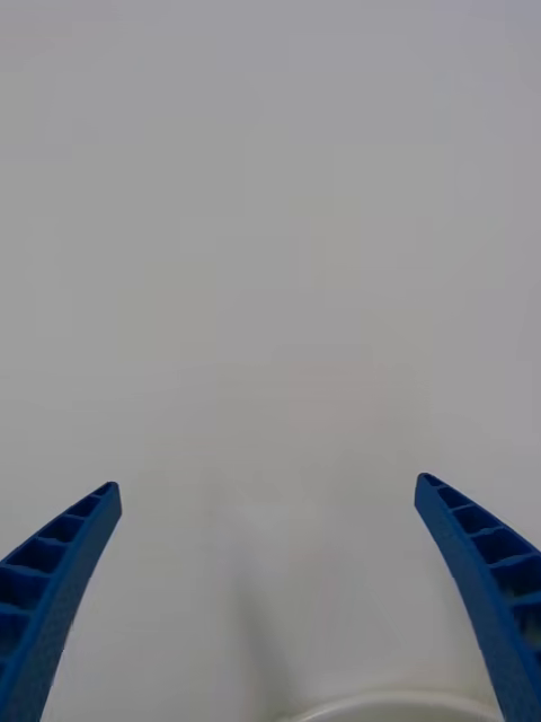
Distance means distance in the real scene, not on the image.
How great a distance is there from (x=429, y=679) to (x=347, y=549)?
79mm

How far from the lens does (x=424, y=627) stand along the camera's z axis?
21.0cm

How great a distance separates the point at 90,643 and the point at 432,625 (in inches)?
6.96

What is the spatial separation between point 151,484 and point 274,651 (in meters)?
0.10

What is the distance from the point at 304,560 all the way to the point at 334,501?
3.2 cm

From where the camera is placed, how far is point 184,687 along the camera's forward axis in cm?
23.2

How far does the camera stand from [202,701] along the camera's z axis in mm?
231

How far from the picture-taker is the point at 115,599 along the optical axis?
0.23 m

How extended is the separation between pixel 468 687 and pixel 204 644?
0.427 feet

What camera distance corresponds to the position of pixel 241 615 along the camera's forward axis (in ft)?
0.72

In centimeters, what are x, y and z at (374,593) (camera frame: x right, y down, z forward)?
(5.1, 11.1, 21.1)

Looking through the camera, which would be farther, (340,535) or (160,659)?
(160,659)

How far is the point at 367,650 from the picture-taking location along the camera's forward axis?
216 millimetres

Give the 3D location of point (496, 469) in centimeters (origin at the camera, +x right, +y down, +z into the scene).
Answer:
(10.7, 5.1, 20.7)

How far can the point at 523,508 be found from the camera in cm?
20.6

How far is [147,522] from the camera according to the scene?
0.22m

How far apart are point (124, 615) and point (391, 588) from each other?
137mm

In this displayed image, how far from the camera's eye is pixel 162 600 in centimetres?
22.5

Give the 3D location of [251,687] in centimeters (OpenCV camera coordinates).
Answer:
(-0.9, 16.9, 22.7)

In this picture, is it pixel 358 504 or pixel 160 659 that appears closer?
pixel 358 504
